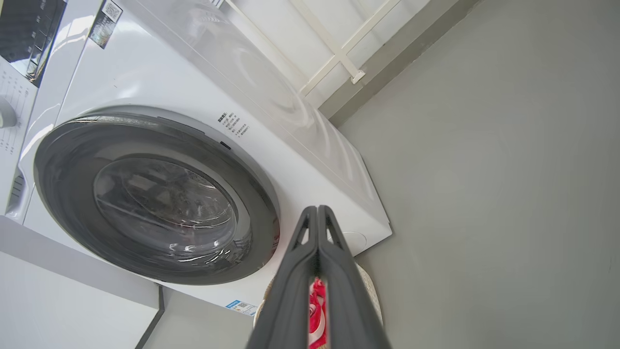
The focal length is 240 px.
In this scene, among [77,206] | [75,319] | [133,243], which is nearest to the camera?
[77,206]

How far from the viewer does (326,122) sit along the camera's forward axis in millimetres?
771

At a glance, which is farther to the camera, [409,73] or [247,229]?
[409,73]

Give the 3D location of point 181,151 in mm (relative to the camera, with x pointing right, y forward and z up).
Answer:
(-205, 391, 35)

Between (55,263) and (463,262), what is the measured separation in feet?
6.348

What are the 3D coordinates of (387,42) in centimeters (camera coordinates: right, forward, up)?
(42.1, 120.6, 67.5)

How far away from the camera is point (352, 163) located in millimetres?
698

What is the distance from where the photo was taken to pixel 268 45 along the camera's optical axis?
3.833 ft

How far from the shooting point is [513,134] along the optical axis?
50.7cm

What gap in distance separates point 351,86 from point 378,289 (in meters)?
0.962

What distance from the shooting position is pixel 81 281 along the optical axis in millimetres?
1299

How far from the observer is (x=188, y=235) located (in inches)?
24.27

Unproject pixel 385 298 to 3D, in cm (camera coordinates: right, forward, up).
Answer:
(17.6, 51.8, -27.7)

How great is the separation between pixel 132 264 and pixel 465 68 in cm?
112.1

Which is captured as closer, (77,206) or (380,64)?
(77,206)

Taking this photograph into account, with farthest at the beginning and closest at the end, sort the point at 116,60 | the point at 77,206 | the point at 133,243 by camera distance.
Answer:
the point at 133,243 > the point at 77,206 > the point at 116,60

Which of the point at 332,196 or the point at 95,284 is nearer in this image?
the point at 332,196

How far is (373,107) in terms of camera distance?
1.080 m

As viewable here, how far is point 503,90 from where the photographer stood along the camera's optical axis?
1.942 ft

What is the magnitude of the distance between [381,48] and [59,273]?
2.142m

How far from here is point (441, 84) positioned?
31.71 inches

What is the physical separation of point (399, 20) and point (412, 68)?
13.85 inches

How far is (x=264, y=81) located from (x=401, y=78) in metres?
0.741
